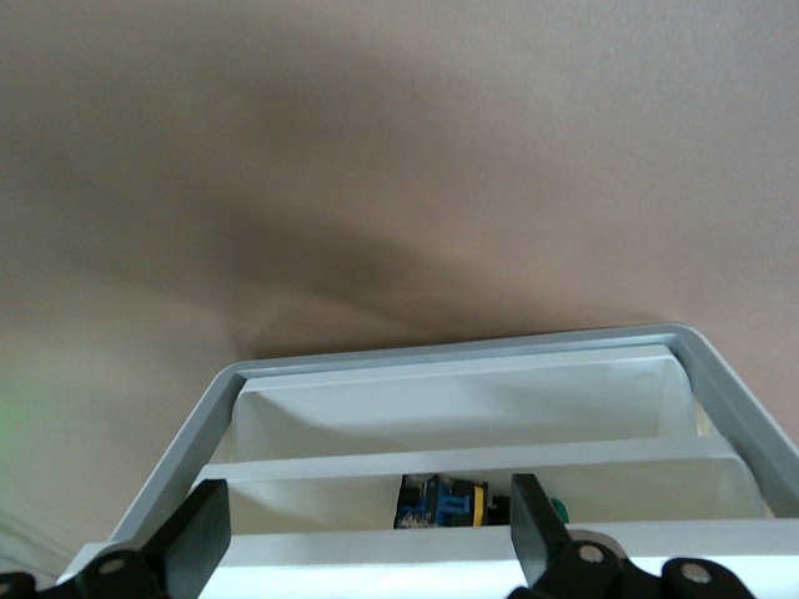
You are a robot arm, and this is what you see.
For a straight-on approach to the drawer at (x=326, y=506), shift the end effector 2.9 cm to the left and 4.6 cm down.
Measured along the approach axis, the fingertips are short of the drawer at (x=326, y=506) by 7.5 cm.
